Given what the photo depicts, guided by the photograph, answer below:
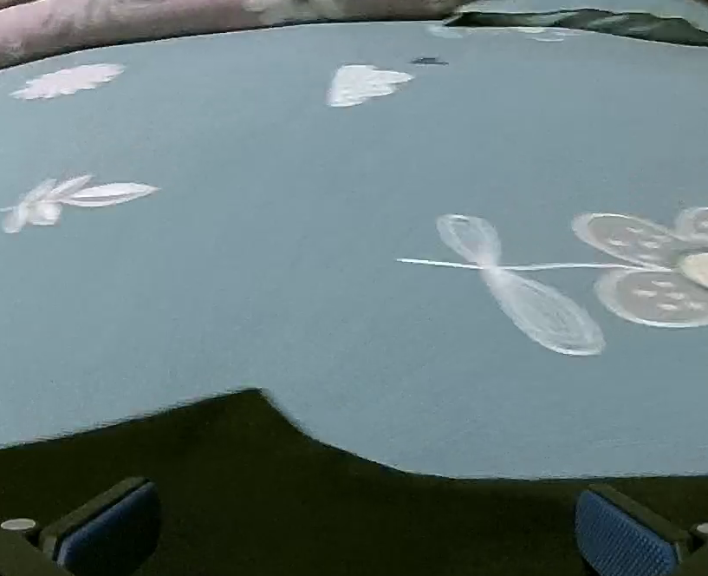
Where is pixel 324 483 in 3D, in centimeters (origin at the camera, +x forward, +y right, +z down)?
(18.0, -0.9, 5.6)

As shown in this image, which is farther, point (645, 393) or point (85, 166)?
point (85, 166)

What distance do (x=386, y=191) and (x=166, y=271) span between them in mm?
135

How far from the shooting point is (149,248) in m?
0.33

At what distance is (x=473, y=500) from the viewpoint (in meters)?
0.17

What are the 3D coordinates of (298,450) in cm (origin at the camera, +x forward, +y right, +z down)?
(19.1, -1.7, 4.9)

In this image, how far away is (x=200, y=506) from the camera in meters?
0.18

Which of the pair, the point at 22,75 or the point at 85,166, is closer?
the point at 85,166

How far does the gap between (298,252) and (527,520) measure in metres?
0.20

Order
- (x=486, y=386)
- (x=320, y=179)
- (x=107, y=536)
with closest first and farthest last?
(x=107, y=536) → (x=486, y=386) → (x=320, y=179)

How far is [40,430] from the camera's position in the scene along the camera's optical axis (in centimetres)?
22.4

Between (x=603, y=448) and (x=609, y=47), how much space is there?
2.058ft

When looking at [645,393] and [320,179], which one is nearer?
[645,393]

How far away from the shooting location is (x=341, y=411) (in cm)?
22.7

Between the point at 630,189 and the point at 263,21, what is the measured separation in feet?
2.13

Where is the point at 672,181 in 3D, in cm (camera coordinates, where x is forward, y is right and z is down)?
(37.9, 20.4, -7.2)

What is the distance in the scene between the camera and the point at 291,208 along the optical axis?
0.36m

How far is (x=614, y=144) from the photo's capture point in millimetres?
431

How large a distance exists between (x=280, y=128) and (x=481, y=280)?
9.57 inches

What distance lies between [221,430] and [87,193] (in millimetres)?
271

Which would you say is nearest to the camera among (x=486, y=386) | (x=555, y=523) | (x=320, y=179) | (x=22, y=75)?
(x=555, y=523)

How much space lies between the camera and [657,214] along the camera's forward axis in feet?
1.12

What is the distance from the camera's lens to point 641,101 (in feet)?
1.69
